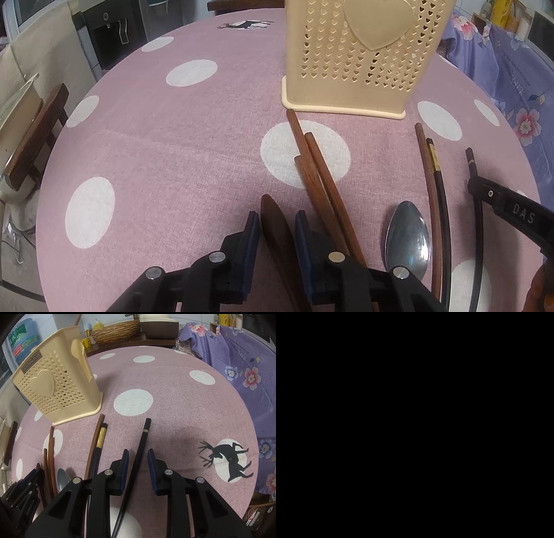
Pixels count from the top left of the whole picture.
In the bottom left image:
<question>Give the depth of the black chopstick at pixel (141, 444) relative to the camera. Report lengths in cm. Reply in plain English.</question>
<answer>Seen from the camera, the black chopstick at pixel (141, 444) lies at a depth of 13.5 cm.</answer>
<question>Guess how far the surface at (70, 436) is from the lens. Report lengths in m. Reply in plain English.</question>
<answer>The camera is separated from the surface at (70, 436) by 0.162 m.</answer>
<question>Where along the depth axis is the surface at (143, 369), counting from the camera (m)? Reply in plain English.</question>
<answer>The range from the camera to the surface at (143, 369) is 0.248 m.</answer>
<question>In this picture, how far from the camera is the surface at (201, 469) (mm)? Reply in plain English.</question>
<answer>The surface at (201, 469) is at a depth of 106 mm.</answer>
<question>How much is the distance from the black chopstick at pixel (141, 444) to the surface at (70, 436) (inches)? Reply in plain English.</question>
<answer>From the black chopstick at pixel (141, 444) to the surface at (70, 436) it is 5.1 in.</answer>
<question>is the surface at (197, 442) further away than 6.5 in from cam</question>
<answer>no</answer>
